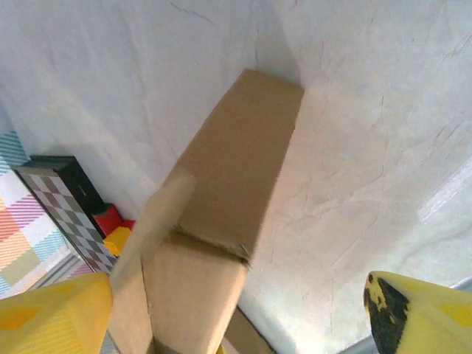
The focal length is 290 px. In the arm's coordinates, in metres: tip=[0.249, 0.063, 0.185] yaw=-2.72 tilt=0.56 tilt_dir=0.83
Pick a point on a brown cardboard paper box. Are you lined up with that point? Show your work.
Brown cardboard paper box: at (178, 278)
Spot straight below the gripper: (354, 93)
Error right in the image ≈ -0.035 m
Error up in the image ≈ -0.031 m
Image right, in the arm's axes = (cos(yaw), sin(yaw)) = (cos(-2.72), sin(-2.72)) = (-0.912, -0.409)
Image up, in the arm's axes = (-sin(yaw), cos(yaw)) = (0.409, -0.912)
Move = error right × image right + error up × image up = -0.035 × (-0.912, -0.409) + (-0.031) × (0.409, -0.912) = (0.019, 0.043) m
Goal = tip + move = (0.249, 0.063) + (0.019, 0.043) = (0.268, 0.106) m
Distance to move = √(0.019² + 0.043²) = 0.047 m
Lined up (within 0.02 m)? 0.047 ≥ 0.02, so no
